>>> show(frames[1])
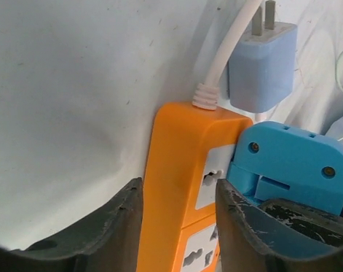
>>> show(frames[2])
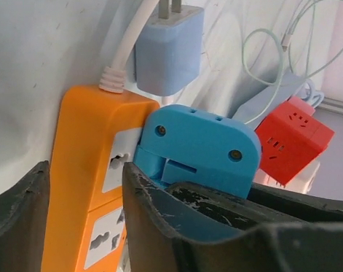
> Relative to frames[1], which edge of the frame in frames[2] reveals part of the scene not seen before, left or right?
right
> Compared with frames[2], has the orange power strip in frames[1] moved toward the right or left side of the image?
right
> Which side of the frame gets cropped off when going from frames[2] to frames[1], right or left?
right
